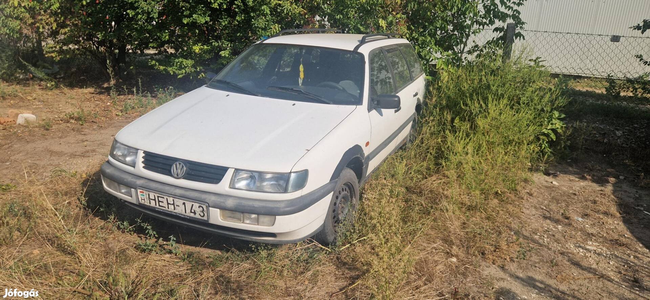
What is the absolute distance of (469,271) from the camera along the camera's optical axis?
3.53m

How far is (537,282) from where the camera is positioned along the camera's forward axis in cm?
344

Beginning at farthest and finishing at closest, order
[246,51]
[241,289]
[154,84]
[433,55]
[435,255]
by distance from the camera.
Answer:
[154,84] → [433,55] → [246,51] → [435,255] → [241,289]

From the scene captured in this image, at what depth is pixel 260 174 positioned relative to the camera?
3062mm

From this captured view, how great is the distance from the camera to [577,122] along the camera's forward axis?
6371 mm

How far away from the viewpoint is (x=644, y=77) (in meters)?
6.88

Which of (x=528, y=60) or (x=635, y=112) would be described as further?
(x=635, y=112)

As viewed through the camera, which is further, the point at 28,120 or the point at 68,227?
the point at 28,120

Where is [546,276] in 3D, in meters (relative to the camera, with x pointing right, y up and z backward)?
(1.68, -0.96, -3.52)

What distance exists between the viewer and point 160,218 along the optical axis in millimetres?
3318

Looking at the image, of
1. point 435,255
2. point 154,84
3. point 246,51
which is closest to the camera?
point 435,255

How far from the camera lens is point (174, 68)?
288 inches

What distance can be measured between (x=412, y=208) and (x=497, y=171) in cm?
124

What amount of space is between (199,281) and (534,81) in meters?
4.66

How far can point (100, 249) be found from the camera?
347 cm

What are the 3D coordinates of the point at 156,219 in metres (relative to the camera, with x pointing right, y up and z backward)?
(-1.43, -0.59, -3.94)

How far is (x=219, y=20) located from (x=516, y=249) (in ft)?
18.0

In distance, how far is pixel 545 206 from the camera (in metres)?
4.74

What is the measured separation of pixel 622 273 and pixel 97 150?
5.57 meters

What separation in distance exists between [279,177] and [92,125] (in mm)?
4816

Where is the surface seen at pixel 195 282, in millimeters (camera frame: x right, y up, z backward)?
(-883, -900, -3154)

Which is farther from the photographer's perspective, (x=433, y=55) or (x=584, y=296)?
(x=433, y=55)

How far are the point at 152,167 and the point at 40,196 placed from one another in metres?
1.57
